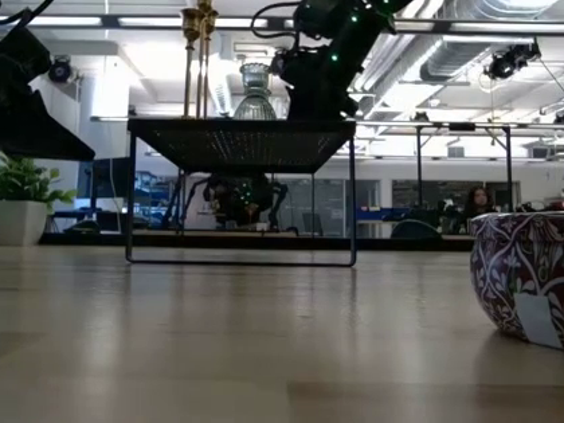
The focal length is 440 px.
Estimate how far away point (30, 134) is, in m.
0.412
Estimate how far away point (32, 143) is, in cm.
41.0
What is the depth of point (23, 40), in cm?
41.9
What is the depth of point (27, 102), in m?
0.399
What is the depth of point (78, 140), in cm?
43.4
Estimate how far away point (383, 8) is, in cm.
62.2
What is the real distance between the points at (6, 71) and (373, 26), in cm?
46.8
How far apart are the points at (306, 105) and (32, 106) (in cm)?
36.0
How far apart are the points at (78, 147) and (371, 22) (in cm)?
42.2
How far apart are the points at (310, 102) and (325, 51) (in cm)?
9.3
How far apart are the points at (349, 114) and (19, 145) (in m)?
0.485
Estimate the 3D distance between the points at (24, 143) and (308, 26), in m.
0.449
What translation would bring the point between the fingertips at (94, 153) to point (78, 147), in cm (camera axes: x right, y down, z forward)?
-1.1, -0.6, -1.3
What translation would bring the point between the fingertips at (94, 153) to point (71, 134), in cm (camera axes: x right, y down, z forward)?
-1.7, -1.7, -1.6
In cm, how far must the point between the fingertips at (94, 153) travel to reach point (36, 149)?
5.3
